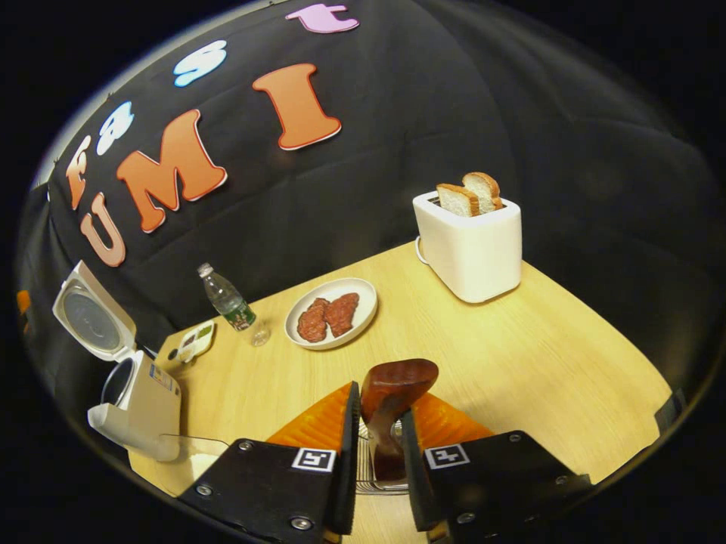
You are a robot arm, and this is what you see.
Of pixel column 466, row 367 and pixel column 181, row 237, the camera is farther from pixel column 181, row 237.
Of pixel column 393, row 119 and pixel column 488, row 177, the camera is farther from pixel column 393, row 119.
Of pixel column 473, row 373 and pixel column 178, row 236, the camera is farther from pixel column 178, row 236.
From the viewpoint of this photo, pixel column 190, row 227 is 55 cm away.
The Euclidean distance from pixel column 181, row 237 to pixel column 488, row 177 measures 76 cm.
